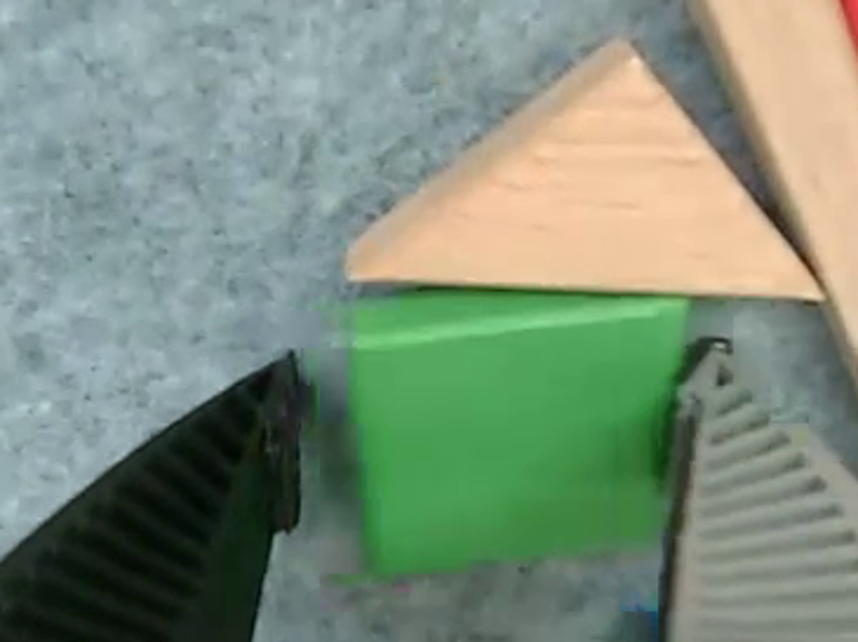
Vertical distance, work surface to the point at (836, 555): 3.5 cm.
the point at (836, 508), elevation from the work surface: 2.9 cm.
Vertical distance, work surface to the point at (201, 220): 0.0 cm.
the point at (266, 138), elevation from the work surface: 0.0 cm.
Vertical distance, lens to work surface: 9.8 cm.
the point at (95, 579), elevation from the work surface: 3.2 cm.
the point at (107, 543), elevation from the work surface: 2.8 cm.
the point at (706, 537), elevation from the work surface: 3.2 cm.
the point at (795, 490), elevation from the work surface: 2.6 cm.
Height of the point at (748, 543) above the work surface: 3.3 cm.
